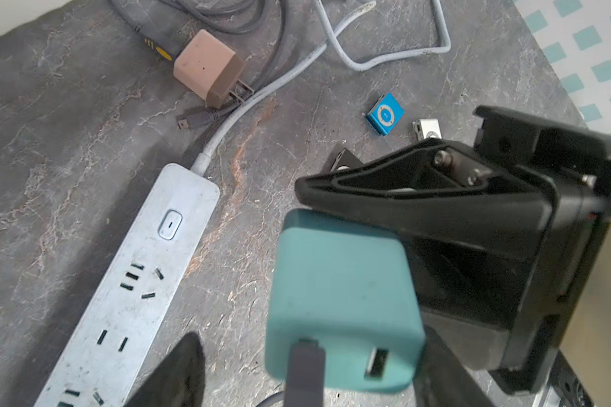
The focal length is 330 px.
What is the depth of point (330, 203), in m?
0.115
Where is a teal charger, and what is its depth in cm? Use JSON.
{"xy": [344, 300], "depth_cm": 8.8}
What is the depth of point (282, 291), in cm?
8.9
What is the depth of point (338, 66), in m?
0.351
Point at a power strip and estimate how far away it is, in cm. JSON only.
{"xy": [87, 388], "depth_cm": 19.3}
